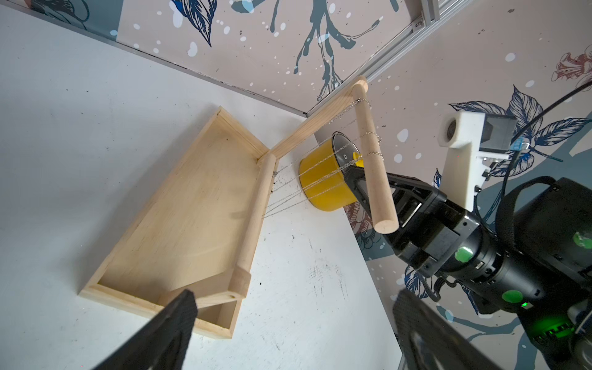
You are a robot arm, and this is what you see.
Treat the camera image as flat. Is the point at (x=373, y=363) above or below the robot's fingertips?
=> below
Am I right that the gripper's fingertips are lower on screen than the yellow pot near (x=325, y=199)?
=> yes
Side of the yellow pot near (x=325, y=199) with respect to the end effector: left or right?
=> right
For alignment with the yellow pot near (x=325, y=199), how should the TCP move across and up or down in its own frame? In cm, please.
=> 7.6 centimeters to the right, then 17.7 centimeters down
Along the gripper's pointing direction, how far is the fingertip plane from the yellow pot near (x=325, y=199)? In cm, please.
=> about 36.8 centimeters
